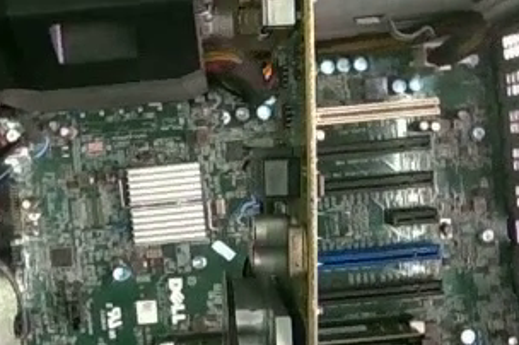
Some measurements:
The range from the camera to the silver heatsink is 378mm.
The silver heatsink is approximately 41mm in width.
